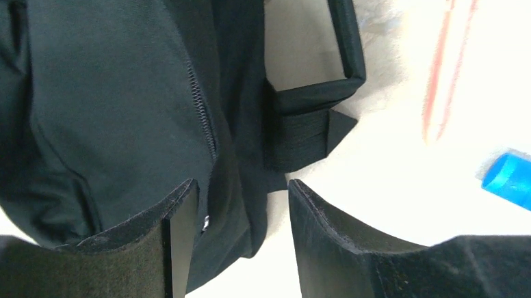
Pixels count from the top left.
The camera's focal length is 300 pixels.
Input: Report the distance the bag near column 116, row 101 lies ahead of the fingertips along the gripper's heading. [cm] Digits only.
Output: 7.8
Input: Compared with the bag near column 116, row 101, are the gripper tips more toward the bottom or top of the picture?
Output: bottom
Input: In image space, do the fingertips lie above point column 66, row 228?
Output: yes
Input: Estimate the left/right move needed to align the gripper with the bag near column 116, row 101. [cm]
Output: 9.0 left
